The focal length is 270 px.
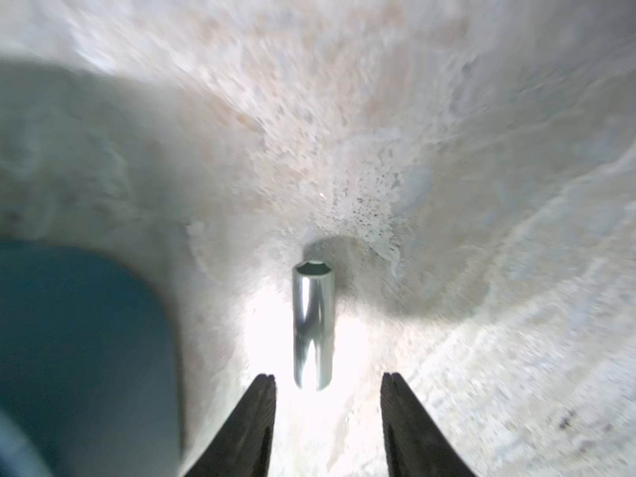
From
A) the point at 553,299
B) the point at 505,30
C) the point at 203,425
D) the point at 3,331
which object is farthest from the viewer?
the point at 203,425

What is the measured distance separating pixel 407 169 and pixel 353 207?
2.3 centimetres

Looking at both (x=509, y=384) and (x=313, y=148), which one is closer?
(x=313, y=148)

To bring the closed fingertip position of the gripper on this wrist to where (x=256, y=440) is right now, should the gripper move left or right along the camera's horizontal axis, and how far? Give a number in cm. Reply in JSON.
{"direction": "left", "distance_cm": 1.9}

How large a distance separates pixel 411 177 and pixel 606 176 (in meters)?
0.071

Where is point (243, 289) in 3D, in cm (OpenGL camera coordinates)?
(-3.1, -2.0, -11.2)

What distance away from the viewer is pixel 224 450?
0.203 feet

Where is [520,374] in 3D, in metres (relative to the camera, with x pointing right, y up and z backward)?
(0.090, -0.056, -0.118)

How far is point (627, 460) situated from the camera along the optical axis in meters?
0.127

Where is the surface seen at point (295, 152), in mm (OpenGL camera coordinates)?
(-8, 29, -98)

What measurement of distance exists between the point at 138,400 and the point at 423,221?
0.381 feet

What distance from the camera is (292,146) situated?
97 mm

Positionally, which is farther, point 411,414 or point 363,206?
point 363,206

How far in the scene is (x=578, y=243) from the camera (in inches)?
4.03

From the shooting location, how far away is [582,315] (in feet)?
0.360

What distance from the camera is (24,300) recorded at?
0.071m

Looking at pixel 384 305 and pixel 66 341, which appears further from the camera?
pixel 384 305

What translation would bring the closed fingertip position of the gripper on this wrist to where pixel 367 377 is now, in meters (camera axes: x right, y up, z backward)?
(0.021, -0.009, -0.026)

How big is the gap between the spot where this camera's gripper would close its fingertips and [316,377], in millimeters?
14

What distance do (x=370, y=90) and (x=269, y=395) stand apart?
10.2 cm

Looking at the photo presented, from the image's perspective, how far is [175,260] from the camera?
0.110 metres

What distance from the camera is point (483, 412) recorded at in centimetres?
12.4

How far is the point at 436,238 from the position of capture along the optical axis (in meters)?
0.104

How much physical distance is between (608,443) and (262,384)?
0.167 meters

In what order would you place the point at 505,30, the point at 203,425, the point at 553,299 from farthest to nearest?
1. the point at 203,425
2. the point at 553,299
3. the point at 505,30

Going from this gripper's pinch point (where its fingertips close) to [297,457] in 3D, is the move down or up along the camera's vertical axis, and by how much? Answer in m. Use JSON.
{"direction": "down", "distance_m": 0.053}

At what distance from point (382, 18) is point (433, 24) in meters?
0.017
